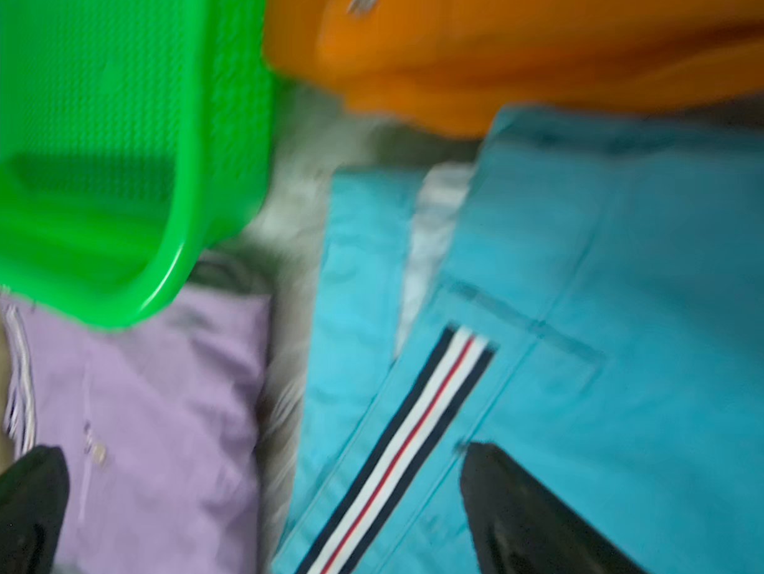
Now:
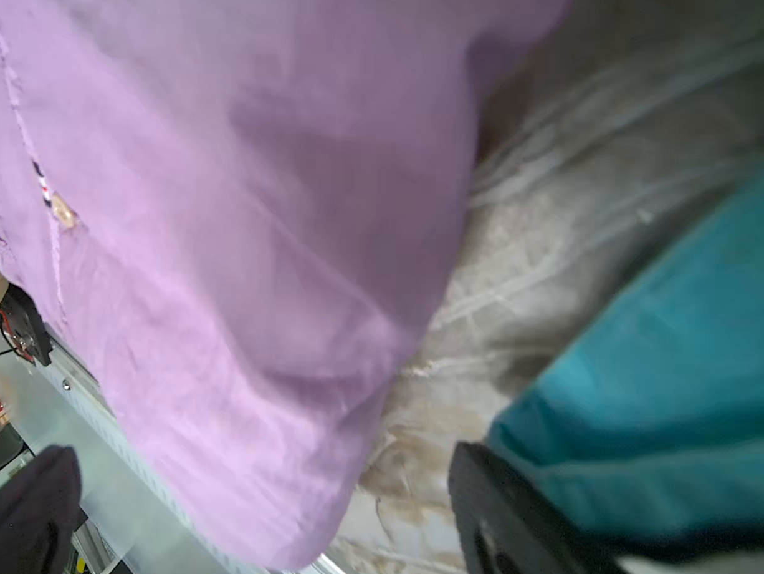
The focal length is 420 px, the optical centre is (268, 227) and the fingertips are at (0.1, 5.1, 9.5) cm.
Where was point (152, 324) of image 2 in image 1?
[147, 507]
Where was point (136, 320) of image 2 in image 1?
[137, 509]
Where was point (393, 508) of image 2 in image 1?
out of view
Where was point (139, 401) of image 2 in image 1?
[134, 569]
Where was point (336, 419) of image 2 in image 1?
[226, 525]
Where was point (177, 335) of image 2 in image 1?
[160, 508]
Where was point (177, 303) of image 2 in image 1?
[162, 489]
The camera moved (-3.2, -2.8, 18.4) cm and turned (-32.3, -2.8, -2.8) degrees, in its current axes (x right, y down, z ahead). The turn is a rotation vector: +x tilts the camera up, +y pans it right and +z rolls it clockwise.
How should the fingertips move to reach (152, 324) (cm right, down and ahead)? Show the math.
Same point in image 1: (147, 507)
Lens distortion: small, but non-square pixels can throw off triangulation
Depth ≈ 13.5 cm
Right of the camera ≈ -3.7 cm
Down from the camera ≈ 2.9 cm
Offset = (right, down, depth) − fingertips = (-3.7, 2.9, 13.5) − (0.1, 5.1, 9.5) = (-3.8, -2.2, 4.0) cm
Would closing now pinch that exact spot? no
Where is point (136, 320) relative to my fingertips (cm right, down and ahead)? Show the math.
Same point in image 1: (137, 509)
Lens distortion: small, but non-square pixels can throw off triangulation
Depth ≈ 14.3 cm
Right of the camera ≈ -4.5 cm
Down from the camera ≈ 3.0 cm
Offset = (right, down, depth) − fingertips = (-4.5, 3.0, 14.3) − (0.1, 5.1, 9.5) = (-4.6, -2.1, 4.8) cm
Would closing now pinch that exact spot? no
